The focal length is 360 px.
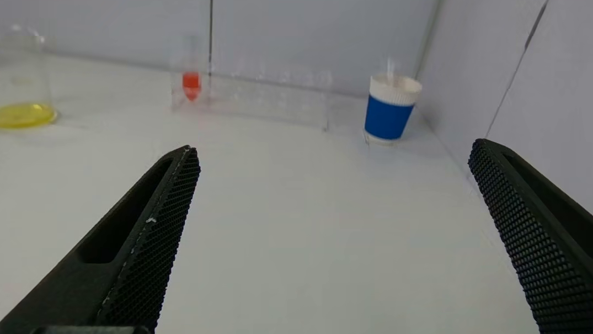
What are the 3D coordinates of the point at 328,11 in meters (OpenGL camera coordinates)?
(0.058, 0.282, -0.650)

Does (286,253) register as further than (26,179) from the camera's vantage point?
No

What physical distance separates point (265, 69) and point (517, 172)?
0.64m

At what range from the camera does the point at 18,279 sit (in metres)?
0.27

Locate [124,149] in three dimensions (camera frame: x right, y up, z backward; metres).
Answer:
(-0.206, 0.020, -0.434)

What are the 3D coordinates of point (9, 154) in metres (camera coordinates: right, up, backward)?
(-0.312, 0.014, -0.397)

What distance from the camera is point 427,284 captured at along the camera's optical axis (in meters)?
0.32

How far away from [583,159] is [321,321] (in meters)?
0.27

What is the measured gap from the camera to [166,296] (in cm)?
27.0

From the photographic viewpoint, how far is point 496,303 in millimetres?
306

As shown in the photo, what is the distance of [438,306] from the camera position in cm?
29.5

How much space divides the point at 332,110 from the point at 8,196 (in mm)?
464

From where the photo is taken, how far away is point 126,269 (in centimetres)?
7.8

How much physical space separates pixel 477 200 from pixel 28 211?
19.07 inches

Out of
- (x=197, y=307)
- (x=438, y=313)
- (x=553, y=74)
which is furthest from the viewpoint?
(x=553, y=74)

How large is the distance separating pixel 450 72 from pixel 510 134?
0.21 m

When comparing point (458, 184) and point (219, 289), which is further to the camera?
point (458, 184)

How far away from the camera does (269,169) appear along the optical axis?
1.450 feet

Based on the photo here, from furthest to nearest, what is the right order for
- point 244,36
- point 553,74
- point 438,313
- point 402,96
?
point 244,36
point 402,96
point 553,74
point 438,313

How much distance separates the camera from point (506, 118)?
42.1 centimetres

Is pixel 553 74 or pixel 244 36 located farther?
pixel 244 36

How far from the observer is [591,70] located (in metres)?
0.31

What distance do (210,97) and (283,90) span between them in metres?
0.14
